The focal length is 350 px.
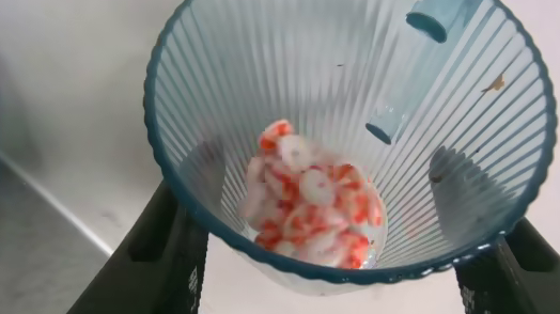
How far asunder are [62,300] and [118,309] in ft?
0.894

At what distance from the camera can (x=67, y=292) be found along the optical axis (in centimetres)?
28.7

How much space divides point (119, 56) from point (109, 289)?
0.174 meters

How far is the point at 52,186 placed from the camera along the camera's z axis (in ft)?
0.921

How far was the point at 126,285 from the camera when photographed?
73 millimetres

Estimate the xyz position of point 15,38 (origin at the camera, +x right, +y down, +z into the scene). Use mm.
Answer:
(-152, -68, 208)

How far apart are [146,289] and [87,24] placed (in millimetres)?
183

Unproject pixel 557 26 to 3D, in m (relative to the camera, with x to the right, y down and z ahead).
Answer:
(0.159, -0.075, 0.193)

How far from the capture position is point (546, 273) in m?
0.073

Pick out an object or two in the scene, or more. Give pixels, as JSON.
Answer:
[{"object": "cup", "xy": [353, 106]}]

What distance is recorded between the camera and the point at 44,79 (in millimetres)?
222

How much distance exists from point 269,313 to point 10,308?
0.204 meters

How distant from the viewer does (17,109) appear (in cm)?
23.6

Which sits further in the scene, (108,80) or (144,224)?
(108,80)

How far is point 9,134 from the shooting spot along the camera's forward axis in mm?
249

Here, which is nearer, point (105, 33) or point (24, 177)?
point (105, 33)

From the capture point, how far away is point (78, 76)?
219 mm

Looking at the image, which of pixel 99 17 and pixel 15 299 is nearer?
pixel 99 17
